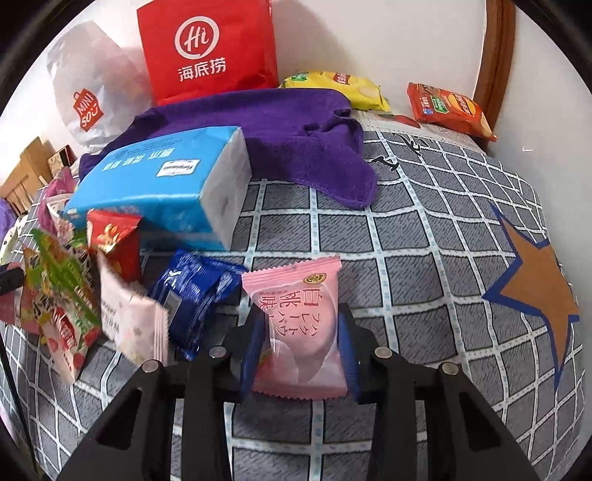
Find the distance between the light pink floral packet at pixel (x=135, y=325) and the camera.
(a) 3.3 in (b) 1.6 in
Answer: (a) 3.3 in
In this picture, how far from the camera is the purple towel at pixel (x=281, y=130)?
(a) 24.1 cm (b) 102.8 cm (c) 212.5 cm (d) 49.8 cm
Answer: (a) 24.1 cm
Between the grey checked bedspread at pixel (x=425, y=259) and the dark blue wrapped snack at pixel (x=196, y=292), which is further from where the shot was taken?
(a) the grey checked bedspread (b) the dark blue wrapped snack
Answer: (a) the grey checked bedspread
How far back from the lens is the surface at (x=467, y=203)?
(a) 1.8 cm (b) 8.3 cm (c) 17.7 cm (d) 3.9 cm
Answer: (c) 17.7 cm
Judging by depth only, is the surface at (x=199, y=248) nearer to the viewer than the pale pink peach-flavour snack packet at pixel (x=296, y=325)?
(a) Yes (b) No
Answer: (b) No
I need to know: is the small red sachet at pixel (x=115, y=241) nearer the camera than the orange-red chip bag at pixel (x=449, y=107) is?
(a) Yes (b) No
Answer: (a) Yes
